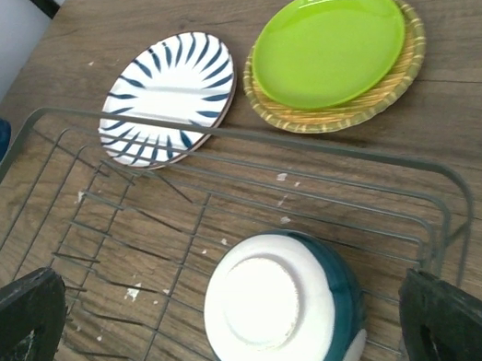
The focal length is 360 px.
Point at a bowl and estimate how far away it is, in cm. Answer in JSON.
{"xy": [284, 308], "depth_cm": 21.5}
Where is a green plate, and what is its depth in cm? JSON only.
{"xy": [329, 43], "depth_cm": 37.1}
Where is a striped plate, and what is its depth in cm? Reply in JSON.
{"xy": [168, 96], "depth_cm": 46.8}
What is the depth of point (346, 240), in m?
0.299
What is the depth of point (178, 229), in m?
0.375
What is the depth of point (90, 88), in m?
0.566
